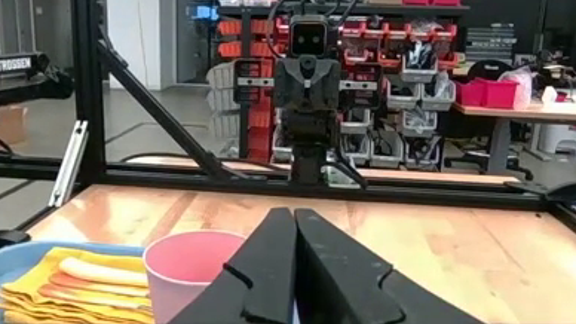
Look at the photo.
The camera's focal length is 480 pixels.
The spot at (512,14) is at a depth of 397.1 cm.
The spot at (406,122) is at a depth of 239.6 cm.
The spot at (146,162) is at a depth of 86.5 cm.
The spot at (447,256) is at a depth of 59.8 cm.
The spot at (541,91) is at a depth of 264.4 cm.
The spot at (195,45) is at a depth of 504.4 cm.
